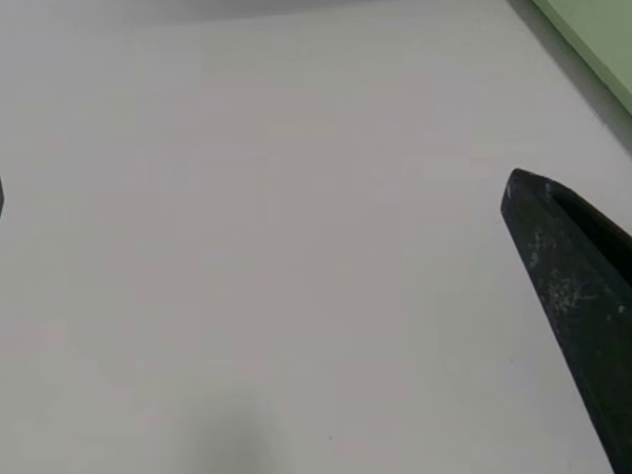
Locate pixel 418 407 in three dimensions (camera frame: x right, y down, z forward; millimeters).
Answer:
(32, 55, 234)

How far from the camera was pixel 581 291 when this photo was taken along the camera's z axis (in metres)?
0.108

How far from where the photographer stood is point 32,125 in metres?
0.344

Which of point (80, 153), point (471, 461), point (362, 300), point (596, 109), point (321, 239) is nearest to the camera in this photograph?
point (471, 461)

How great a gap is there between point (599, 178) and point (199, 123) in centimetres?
18.6

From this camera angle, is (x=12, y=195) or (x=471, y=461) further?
(x=12, y=195)

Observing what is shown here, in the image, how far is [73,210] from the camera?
0.980 feet

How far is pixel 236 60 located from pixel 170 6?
0.088 meters

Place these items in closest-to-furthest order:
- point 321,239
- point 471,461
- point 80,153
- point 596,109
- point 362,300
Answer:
1. point 471,461
2. point 362,300
3. point 321,239
4. point 80,153
5. point 596,109

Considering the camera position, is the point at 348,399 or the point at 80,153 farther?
the point at 80,153

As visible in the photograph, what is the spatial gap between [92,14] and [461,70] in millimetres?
241

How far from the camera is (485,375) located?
0.800 ft

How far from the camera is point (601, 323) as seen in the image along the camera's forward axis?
0.103 metres

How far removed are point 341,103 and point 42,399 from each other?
0.211m

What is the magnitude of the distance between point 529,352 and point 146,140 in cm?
19.9

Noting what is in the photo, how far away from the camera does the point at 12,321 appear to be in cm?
25.3

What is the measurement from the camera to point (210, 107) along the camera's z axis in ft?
1.170

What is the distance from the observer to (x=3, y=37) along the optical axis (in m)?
0.416

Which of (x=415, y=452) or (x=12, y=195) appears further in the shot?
(x=12, y=195)

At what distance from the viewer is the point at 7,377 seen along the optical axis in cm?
23.5

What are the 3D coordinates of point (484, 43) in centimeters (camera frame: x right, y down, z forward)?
(9.3, -11.0, 40.1)

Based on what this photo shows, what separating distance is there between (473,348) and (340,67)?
0.627ft

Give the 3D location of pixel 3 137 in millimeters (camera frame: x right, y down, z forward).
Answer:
(-166, -53, 338)
